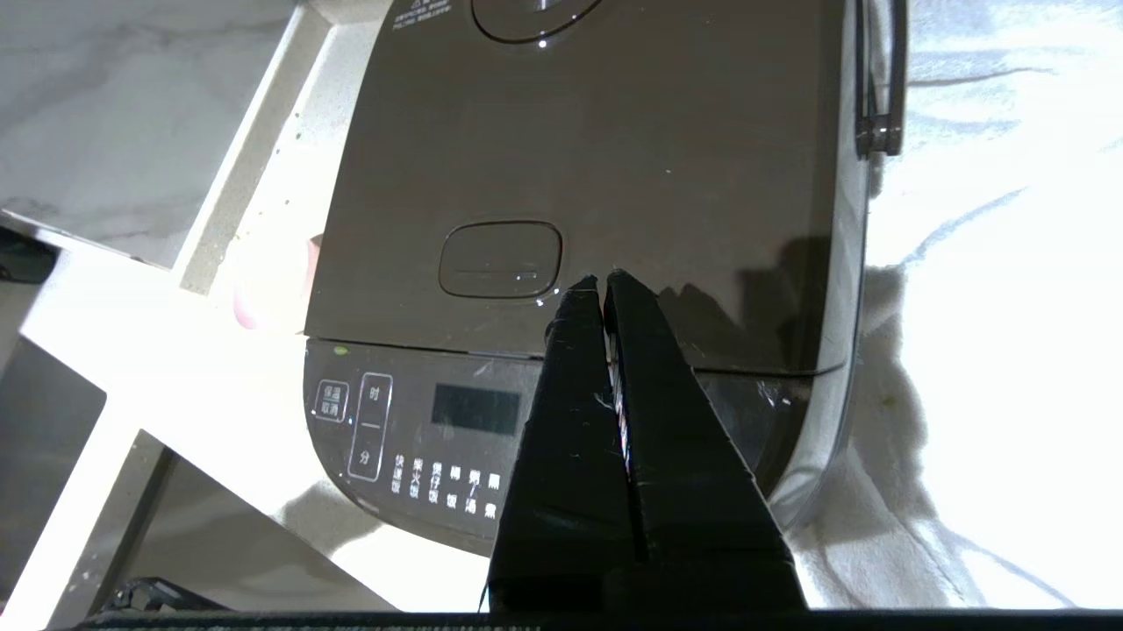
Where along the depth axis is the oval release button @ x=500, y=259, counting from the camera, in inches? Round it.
9 inches or so.
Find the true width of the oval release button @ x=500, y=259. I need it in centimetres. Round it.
Around 3 centimetres across.
